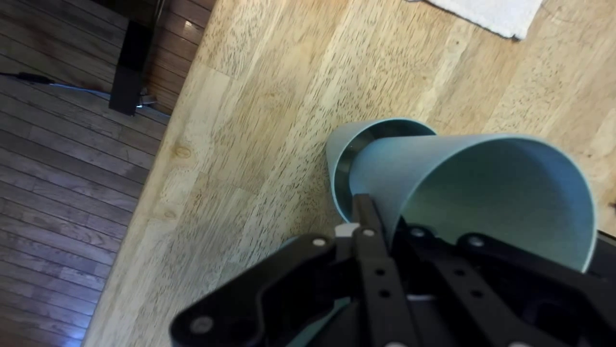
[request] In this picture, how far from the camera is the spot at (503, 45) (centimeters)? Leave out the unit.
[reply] 36.6
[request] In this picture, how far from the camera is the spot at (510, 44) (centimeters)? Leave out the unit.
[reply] 36.7
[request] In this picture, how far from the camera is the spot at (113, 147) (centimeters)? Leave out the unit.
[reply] 122.2
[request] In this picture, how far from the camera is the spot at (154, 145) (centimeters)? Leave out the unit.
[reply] 123.9
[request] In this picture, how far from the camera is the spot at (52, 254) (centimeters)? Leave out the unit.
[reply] 129.3
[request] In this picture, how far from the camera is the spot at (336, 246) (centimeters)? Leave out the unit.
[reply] 12.6
